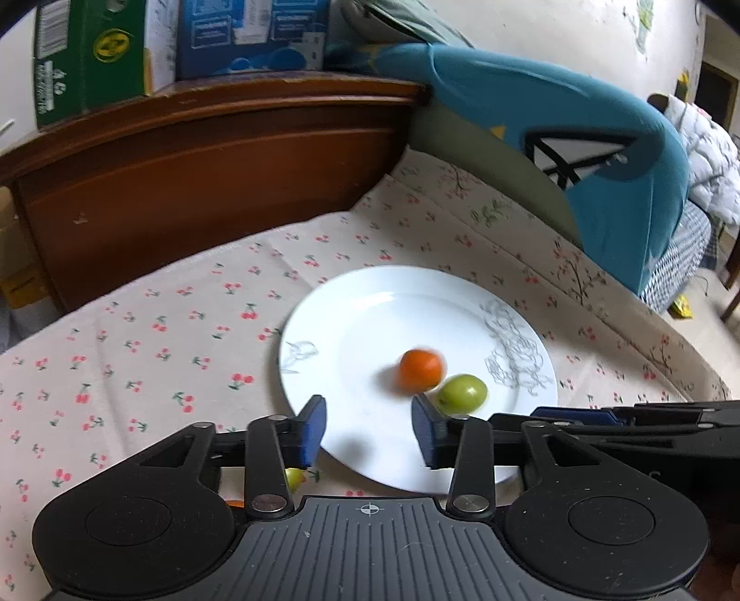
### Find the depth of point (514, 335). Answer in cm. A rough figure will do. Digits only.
27

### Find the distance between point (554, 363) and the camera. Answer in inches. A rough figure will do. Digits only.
10

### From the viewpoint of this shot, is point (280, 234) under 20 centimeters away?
Nope.

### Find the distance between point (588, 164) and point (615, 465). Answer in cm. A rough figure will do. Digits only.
27

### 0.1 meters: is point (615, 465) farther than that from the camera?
Nope.

